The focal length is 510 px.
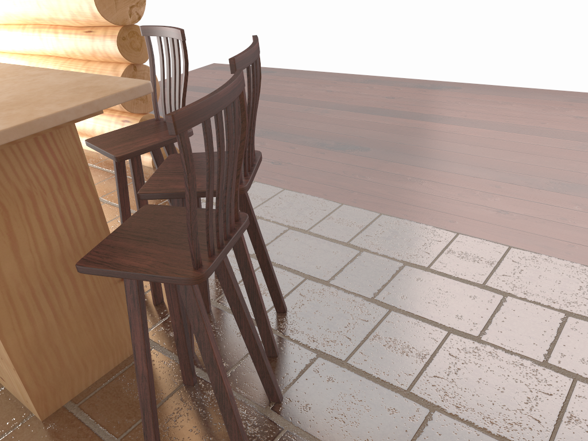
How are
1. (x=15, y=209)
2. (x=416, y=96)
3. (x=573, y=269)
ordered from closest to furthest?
(x=15, y=209) < (x=573, y=269) < (x=416, y=96)

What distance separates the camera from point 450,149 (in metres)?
4.14

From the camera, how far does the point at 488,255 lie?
2800mm

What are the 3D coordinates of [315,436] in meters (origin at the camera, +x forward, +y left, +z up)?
(1.91, -0.08, -0.81)

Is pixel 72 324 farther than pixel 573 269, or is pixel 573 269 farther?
pixel 573 269

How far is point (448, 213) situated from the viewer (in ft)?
10.6

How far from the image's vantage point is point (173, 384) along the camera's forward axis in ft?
7.25

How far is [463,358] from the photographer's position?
2.17 metres

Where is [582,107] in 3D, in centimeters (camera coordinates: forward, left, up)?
(467, -265, 104)

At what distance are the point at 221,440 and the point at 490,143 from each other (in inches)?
128

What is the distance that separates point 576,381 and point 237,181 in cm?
155

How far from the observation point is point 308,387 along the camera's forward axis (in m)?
2.12

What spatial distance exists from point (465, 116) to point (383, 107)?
0.85 meters

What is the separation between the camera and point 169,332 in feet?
8.24

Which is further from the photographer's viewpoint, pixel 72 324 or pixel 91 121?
pixel 91 121

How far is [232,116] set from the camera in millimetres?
1398

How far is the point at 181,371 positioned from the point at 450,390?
111cm

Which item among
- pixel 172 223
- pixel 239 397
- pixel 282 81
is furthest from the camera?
pixel 282 81

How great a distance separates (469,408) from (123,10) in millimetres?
3508

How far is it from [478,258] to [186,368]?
5.42 feet

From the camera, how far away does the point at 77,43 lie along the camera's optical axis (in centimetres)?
419

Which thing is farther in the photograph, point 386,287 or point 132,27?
point 132,27

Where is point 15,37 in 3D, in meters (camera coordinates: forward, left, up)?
(4.81, 2.63, 1.73)
